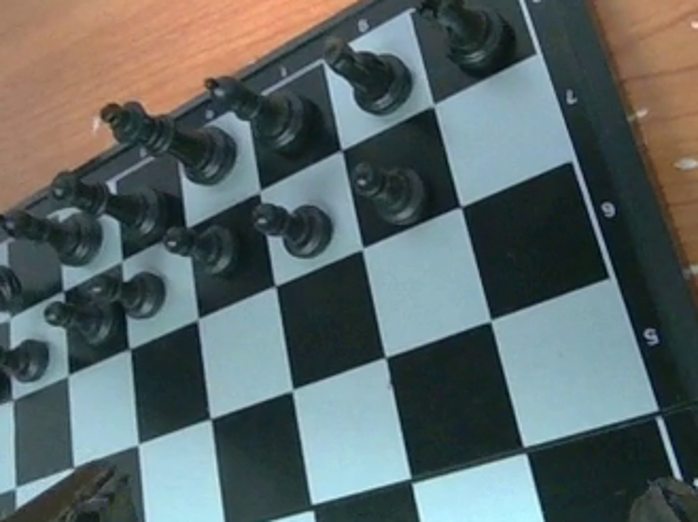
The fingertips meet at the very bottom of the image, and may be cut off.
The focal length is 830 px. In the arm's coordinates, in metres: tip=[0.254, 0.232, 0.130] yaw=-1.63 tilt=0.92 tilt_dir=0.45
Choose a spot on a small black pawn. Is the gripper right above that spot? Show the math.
Small black pawn: at (306, 230)
Going straight down, the gripper lands at: (672, 487)
Error right in the image ≈ -0.087 m
Error up in the image ≈ 0.070 m
Image right, in the arm's axes = (cos(yaw), sin(yaw)) = (cos(-1.63), sin(-1.63)) = (-0.059, -0.998)
Image up, in the arm's axes = (-sin(yaw), cos(yaw)) = (0.998, -0.059)
Move = error right × image right + error up × image up = -0.087 × (-0.059, -0.998) + 0.070 × (0.998, -0.059) = (0.075, 0.083) m
Goal = tip + move = (0.254, 0.232) + (0.075, 0.083) = (0.329, 0.315) m
Distance to move = √(0.075² + 0.083²) = 0.112 m
Lined up (within 0.02 m)? 0.112 ≥ 0.02, so no
